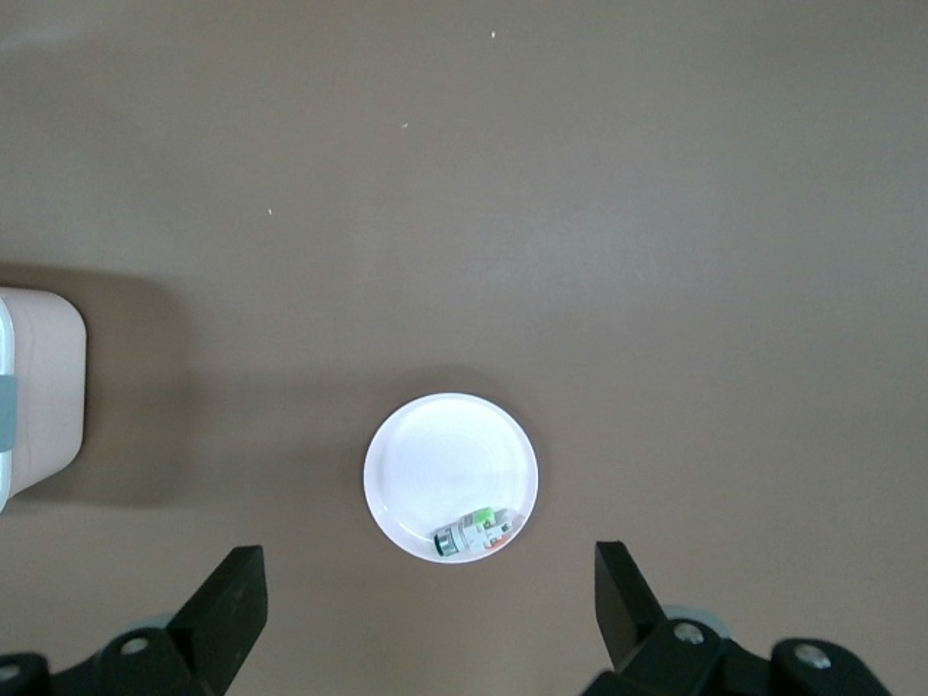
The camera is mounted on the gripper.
(1) Would the gripper still be short of the plate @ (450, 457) after advancing 0.2 metres in the direction it points?
Solution: Yes.
(2) Does the extended centerline of the gripper come within 0.05 metres of the plate?
Solution: No.
